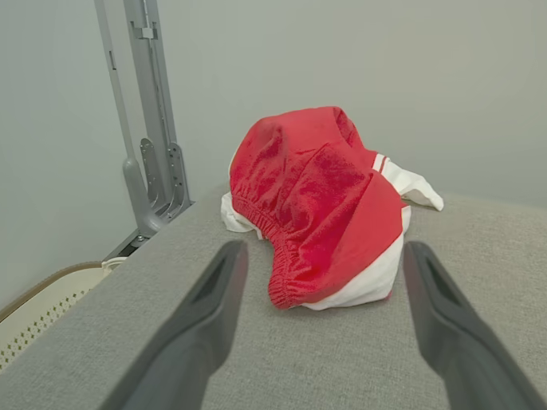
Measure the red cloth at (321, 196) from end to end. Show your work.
Real size: about 12.4 cm
Edges: (253, 224), (380, 173)
Size in pixels = sqrt((380 - 253)^2 + (224 - 173)^2) = 137 px
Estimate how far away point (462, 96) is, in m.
0.680
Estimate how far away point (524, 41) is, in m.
0.617
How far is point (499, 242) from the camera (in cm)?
38.4
